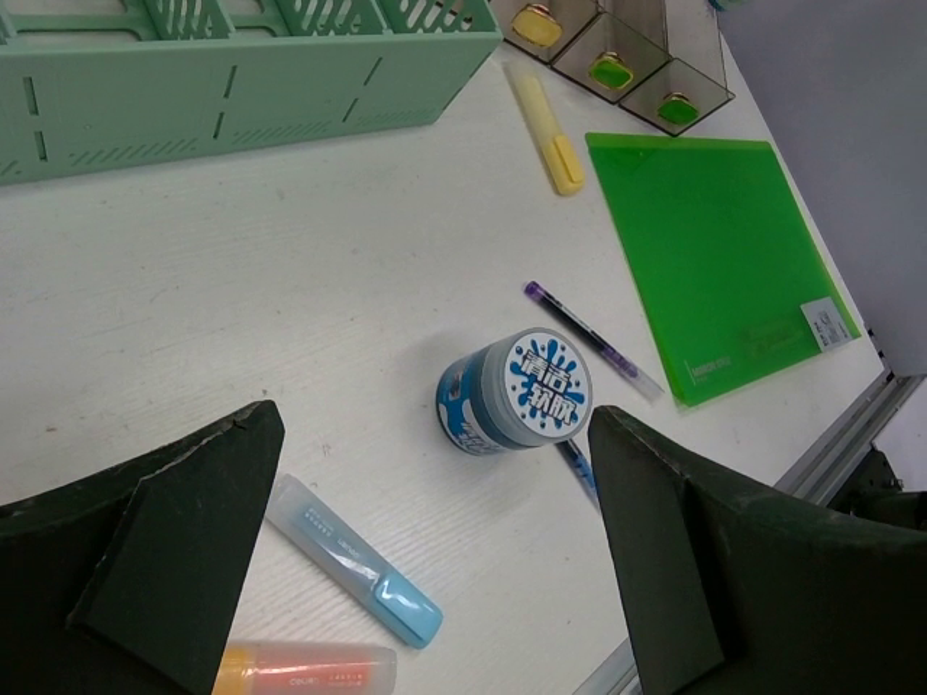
Query: If the purple pen located at (629, 369) were perfectly sharp in this shot, would any blur on the blue-white jar come from it being behind the focus or in front of the focus?
(a) in front of the focus (b) behind the focus
Result: (a) in front of the focus
Query: In a horizontally flipped copy of this image, which side of the orange highlighter located at (255, 666) would the blue pen located at (574, 459) be on, left or right?
(a) right (b) left
Result: (b) left
Query: Which direction should the blue highlighter located at (297, 513) be nudged, right or left, to bring it sideways toward the blue-white jar in the picture?
(a) left (b) right
Result: (b) right
Query: Using pixel coordinates with the origin at the top-left corner, does the orange highlighter located at (255, 666) have a larger x value than the blue pen located at (574, 459)?
(a) yes (b) no
Result: (b) no
Query: Sorting the blue highlighter located at (297, 513) and the orange highlighter located at (255, 666) by pixel row counted from the top, smallest first, which ends up first in the list: the orange highlighter located at (255, 666) or the blue highlighter located at (297, 513)?
(a) the blue highlighter (b) the orange highlighter
Result: (a) the blue highlighter
Query: In the camera view, does sliding the blue highlighter located at (297, 513) toward the blue-white jar mean moving it right or left?
(a) right (b) left
Result: (a) right
